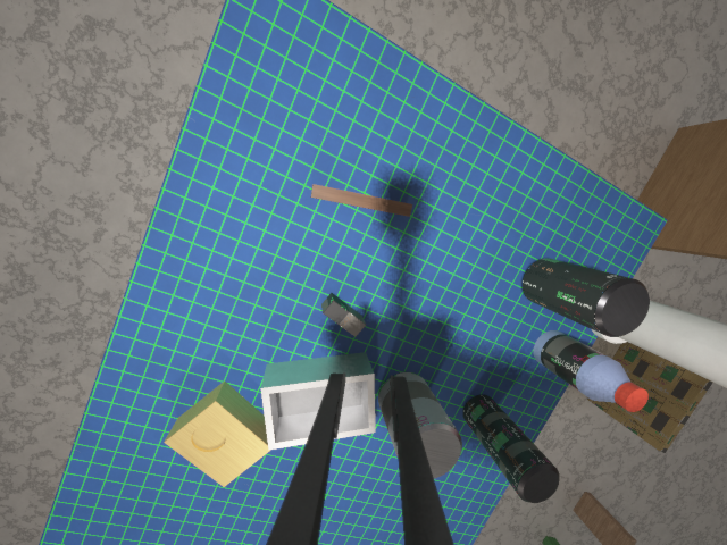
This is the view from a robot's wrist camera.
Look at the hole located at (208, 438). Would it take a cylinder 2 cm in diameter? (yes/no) yes
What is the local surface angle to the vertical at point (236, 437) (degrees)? 90
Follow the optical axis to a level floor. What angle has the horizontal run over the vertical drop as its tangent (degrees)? 17
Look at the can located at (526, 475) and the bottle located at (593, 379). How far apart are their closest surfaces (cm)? 9
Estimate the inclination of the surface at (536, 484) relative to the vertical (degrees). 90
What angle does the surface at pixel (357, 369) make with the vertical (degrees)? 1
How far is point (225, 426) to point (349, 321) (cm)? 19
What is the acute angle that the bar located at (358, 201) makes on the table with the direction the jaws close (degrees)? 9
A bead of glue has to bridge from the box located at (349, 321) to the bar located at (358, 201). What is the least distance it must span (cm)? 11
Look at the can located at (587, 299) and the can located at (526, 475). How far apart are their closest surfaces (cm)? 15
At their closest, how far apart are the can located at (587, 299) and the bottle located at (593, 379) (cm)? 5
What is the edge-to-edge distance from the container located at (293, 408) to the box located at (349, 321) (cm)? 4
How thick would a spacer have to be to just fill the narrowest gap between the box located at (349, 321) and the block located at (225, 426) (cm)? 16
